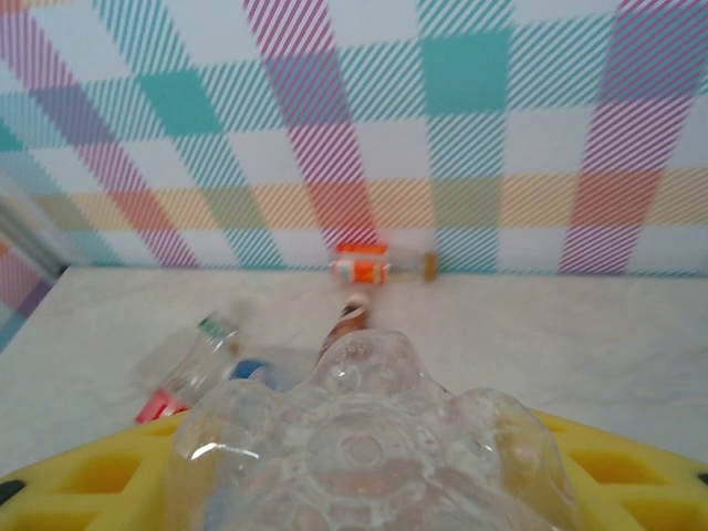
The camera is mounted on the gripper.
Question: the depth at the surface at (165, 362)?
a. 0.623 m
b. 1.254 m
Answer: a

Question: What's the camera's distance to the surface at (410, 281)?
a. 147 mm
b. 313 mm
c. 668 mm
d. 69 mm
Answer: c

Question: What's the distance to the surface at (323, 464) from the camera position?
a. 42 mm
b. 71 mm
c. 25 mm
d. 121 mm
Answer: b

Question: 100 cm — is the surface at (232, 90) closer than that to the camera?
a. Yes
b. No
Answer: a

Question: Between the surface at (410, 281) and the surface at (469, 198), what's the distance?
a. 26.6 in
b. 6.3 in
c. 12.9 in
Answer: b

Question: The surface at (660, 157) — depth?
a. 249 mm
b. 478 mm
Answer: b

